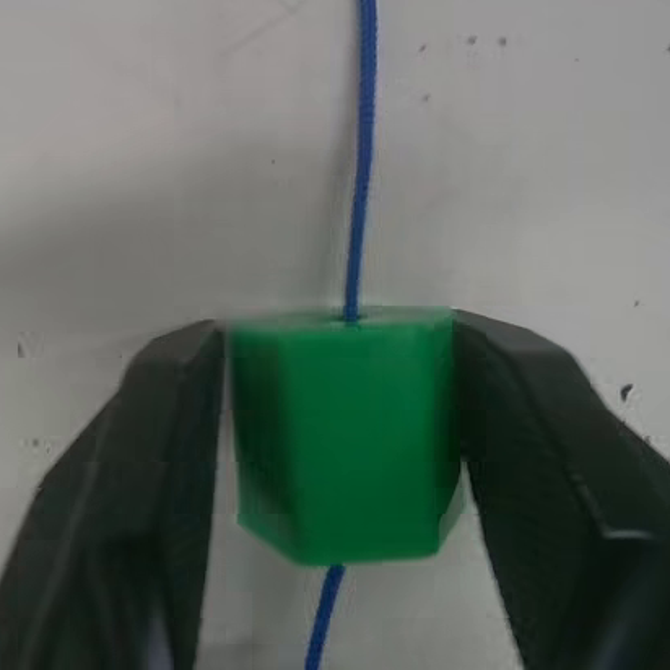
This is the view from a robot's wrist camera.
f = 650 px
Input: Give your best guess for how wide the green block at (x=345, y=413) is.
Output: Edge to edge, the green block at (x=345, y=413) spans 3.1 centimetres.
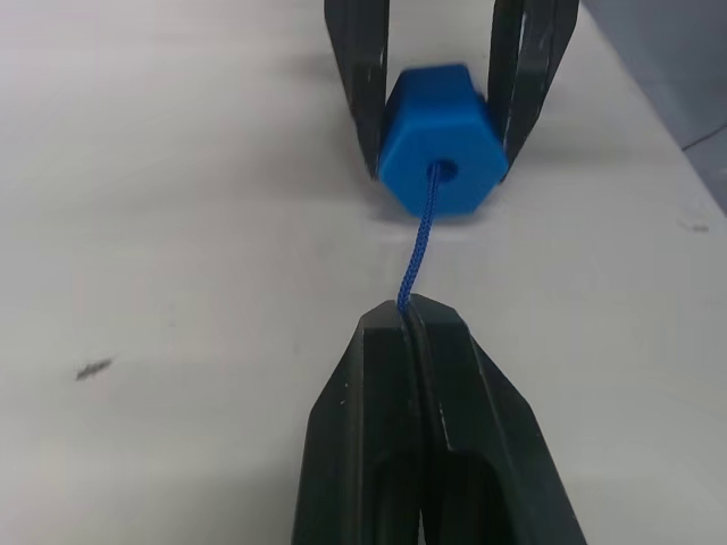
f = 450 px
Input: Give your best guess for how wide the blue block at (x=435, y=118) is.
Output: Edge to edge, the blue block at (x=435, y=118) spans 2.6 centimetres.
